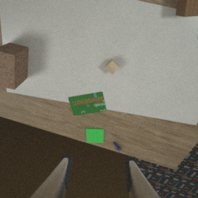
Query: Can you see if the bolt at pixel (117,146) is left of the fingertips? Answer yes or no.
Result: No
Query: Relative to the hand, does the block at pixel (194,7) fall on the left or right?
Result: right
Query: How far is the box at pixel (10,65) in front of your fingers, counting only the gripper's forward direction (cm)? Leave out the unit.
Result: 21.4
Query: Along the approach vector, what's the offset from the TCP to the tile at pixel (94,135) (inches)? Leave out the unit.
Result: 10.3
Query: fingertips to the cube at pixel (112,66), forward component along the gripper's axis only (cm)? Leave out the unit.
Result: 25.8
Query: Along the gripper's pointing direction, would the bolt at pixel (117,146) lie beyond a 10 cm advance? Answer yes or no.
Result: Yes
